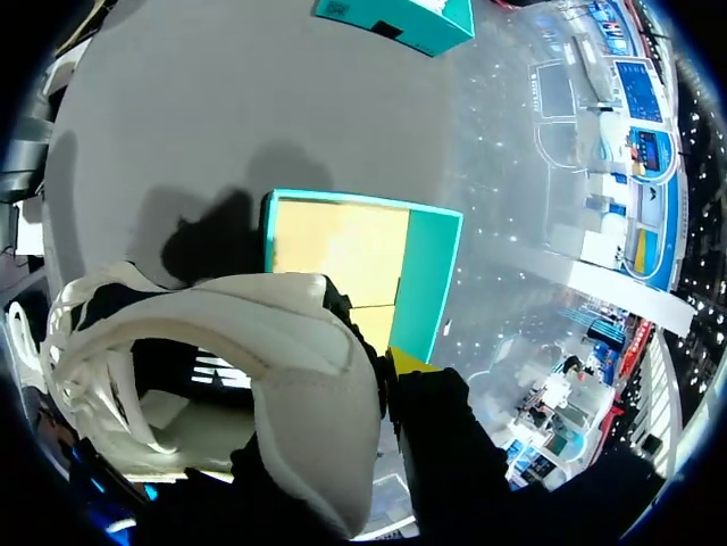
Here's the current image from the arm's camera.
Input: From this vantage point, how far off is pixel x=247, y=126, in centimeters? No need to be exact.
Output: I'd say 32 cm.
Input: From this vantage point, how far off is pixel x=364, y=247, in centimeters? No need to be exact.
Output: I'd say 47 cm.
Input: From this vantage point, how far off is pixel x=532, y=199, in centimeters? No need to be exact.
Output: I'd say 70 cm.
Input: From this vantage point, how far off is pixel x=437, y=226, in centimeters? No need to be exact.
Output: I'd say 42 cm.
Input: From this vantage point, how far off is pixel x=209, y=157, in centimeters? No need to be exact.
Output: I'd say 31 cm.
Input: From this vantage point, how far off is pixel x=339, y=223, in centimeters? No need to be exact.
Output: I'd say 43 cm.
